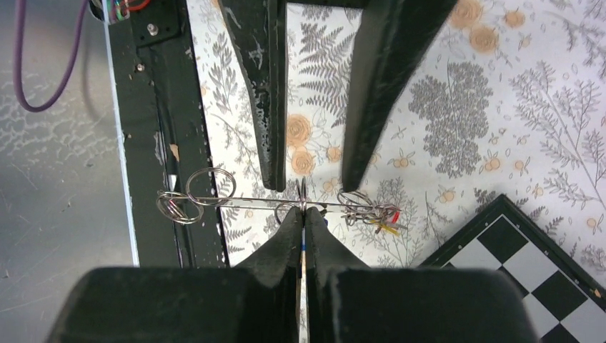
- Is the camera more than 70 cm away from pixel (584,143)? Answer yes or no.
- No.
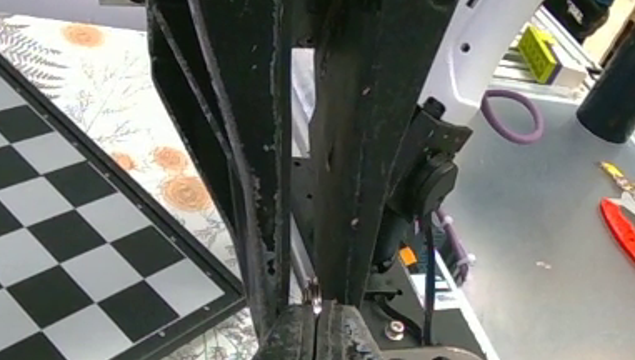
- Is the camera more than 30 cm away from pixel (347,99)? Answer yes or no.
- No.
